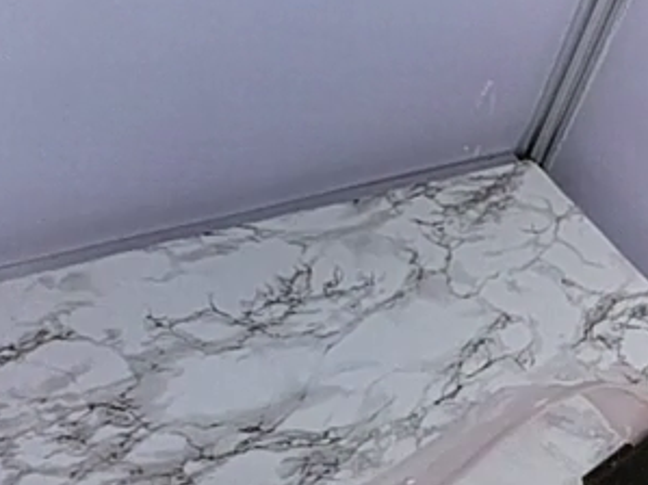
real distance the surface at column 332, row 31 to the surface at column 339, row 395 (meters) = 0.290
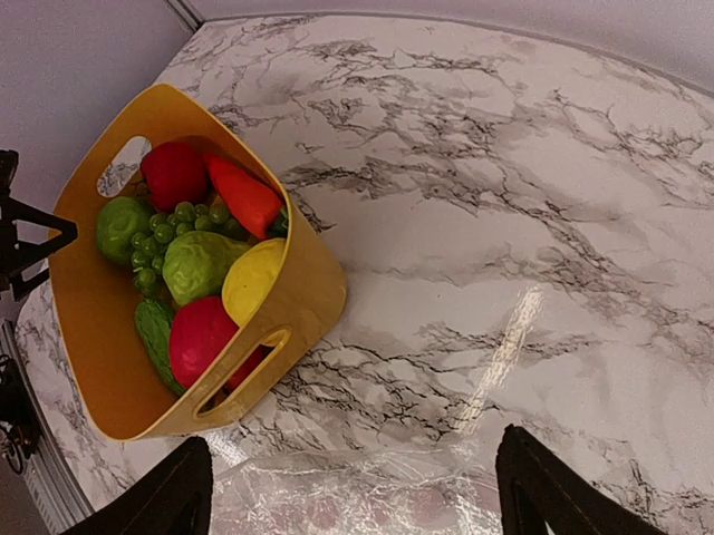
real distance the surface at column 153, row 380 to the surface at column 652, row 339 (meters) = 0.394
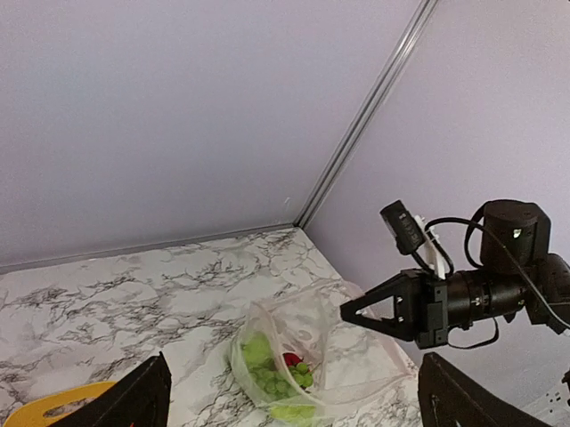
real distance the surface at column 252, row 39 to the surface at column 303, row 116 (meters) = 0.240
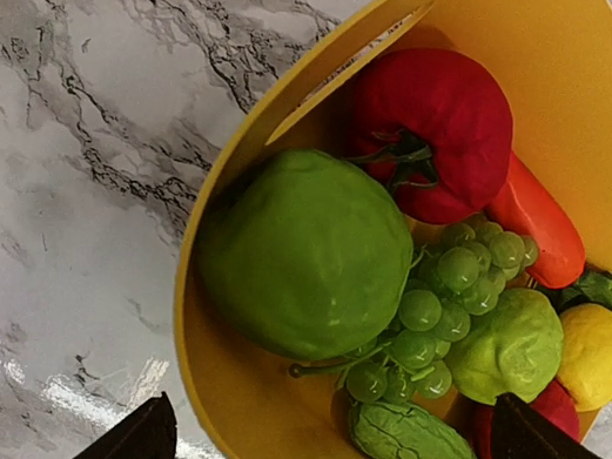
real distance the surface at column 565, row 26 to the surface at column 108, row 240 (meters) = 0.225
